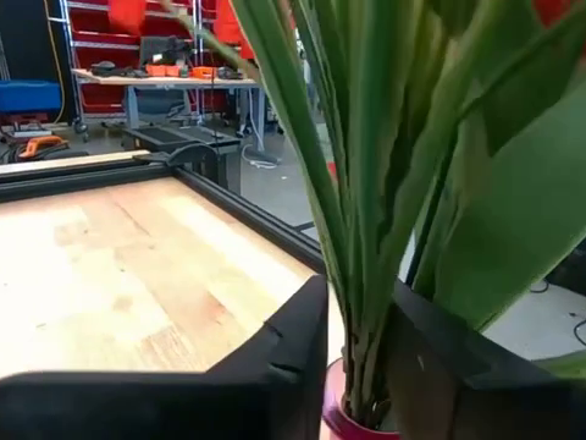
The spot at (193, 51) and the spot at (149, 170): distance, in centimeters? My estimate is 319.3cm.
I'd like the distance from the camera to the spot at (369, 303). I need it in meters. Depth: 0.091m.
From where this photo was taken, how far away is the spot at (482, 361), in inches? Maybe 2.4in.
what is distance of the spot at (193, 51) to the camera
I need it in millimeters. Depth: 3496mm.
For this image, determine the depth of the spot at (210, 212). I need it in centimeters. 57.6cm from the camera.
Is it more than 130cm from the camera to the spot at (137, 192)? nope
